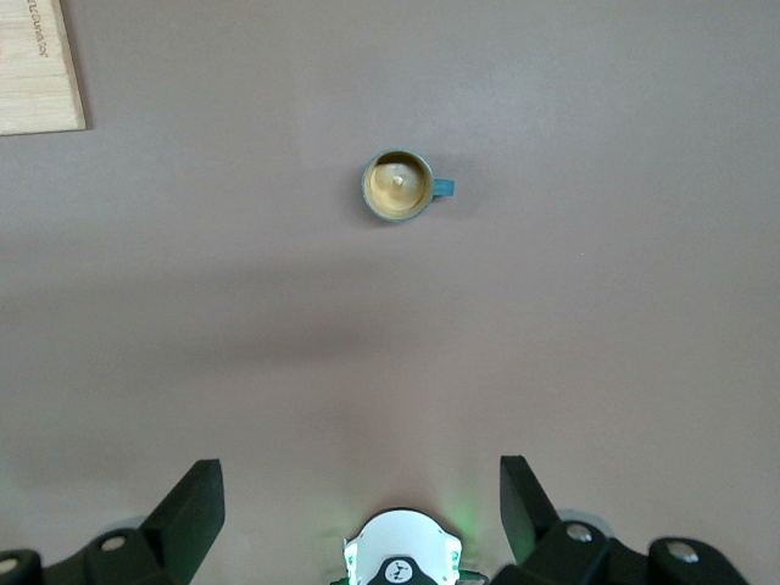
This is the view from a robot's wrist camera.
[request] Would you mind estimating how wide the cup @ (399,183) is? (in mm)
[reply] 92
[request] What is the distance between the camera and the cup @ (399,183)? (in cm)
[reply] 61.7
